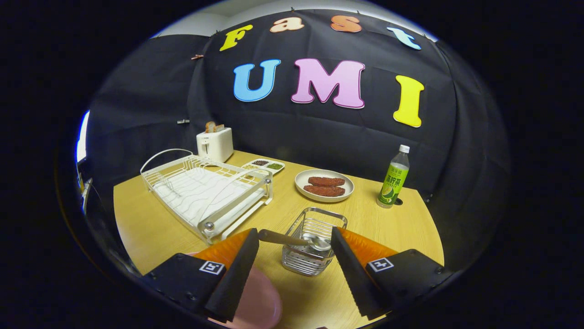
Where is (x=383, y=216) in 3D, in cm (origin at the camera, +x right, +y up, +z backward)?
(24.3, -14.8, -34.7)

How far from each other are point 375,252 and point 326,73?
28.91 inches

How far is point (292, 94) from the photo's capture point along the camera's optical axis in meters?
0.621

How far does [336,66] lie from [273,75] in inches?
12.46

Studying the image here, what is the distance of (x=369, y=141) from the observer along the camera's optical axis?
60.1 cm

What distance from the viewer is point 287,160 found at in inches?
30.00

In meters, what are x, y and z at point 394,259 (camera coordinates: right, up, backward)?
(0.061, -0.063, -0.060)

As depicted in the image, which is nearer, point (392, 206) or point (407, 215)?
point (407, 215)

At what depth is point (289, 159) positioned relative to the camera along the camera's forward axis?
755 mm

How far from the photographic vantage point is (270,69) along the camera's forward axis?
593 mm

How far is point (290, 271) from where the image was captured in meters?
0.202

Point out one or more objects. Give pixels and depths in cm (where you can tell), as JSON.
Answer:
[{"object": "small divided tray", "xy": [264, 165], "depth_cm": 60.4}, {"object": "white toaster", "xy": [215, 144], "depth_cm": 54.5}, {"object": "pink plate", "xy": [258, 301]}, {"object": "wire basket", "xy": [308, 264]}, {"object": "tabletop", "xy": [150, 228]}, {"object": "green-labelled bottle", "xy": [393, 178], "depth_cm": 35.3}]

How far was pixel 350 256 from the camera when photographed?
86 mm

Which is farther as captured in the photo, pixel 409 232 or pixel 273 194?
pixel 273 194

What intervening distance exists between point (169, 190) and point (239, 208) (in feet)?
1.038

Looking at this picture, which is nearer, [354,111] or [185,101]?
[354,111]

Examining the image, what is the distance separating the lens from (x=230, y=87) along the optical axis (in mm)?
701

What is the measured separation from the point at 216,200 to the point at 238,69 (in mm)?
837
